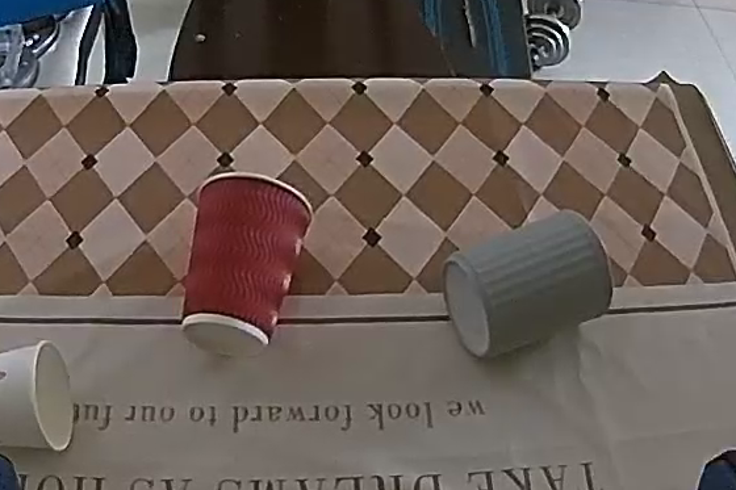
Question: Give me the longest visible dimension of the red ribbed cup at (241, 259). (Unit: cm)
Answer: I'd say 12.9 centimeters.

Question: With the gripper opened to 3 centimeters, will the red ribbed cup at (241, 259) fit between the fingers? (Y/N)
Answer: N

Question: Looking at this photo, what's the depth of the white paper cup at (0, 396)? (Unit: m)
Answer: Depth: 0.488 meters.

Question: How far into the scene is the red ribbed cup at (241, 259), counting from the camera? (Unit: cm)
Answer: Approximately 55.9 centimeters.

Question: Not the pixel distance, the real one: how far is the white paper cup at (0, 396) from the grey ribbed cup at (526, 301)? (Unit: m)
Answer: Close to 0.361 meters.

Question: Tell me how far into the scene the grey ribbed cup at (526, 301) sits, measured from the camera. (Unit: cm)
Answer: It's 55.3 centimeters away.

